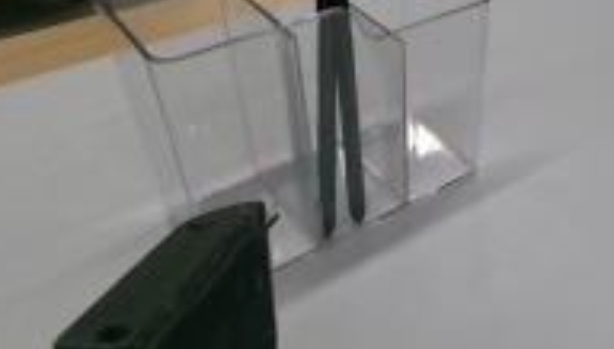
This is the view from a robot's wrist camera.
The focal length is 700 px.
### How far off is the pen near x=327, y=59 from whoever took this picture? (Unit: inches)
About 9.2 inches

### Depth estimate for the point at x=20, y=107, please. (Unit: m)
About 0.386 meters

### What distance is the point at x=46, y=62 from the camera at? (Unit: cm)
About 46.1 centimeters

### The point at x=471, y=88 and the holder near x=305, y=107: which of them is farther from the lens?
The point at x=471, y=88

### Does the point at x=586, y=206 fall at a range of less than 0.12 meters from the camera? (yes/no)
No

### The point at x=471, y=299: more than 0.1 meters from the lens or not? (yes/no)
Yes

